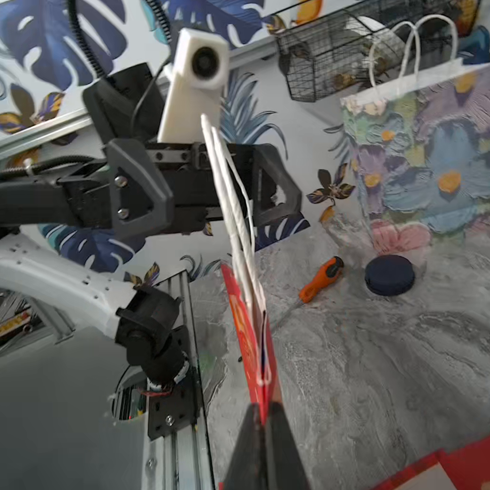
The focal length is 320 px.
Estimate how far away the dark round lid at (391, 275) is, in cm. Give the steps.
Actual span ~ 7.9 cm
Edge pixels: (365, 275), (414, 275)
Span in pixels = 414 - 365 = 49 px
Distance from the camera = focal length * actual span / span in pixels = 320 * 7.9 / 49 = 51.6 cm
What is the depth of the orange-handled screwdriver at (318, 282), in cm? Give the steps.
Actual span ~ 10.8 cm
Edge pixels: (301, 300), (342, 260)
Span in pixels = sqrt((342 - 301)**2 + (300 - 260)**2) = 57 px
Distance from the camera = focal length * actual span / span in pixels = 320 * 10.8 / 57 = 60.6 cm
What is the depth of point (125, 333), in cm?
44.6
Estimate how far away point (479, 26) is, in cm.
66.3
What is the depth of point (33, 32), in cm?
55.0
